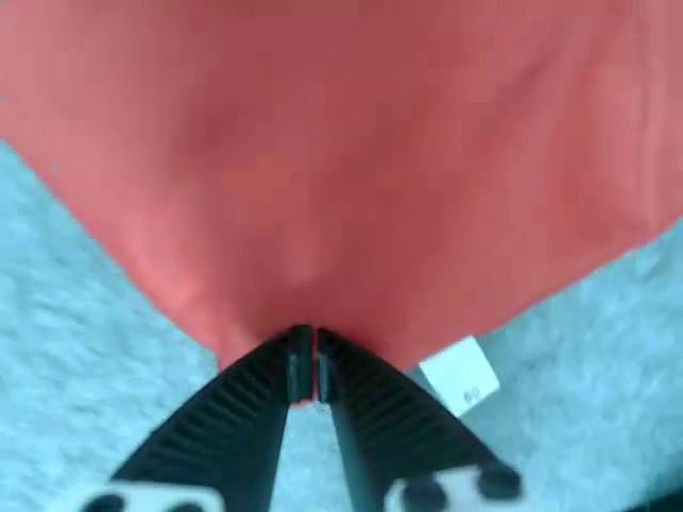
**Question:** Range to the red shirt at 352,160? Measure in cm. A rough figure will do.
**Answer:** 13

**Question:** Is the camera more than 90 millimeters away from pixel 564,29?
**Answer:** yes

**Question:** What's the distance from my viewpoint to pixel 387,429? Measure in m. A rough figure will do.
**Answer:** 0.09

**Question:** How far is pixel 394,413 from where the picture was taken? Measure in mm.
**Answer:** 97

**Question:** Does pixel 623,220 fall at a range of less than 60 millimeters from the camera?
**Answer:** no

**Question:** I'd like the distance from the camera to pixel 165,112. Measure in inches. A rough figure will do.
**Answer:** 5

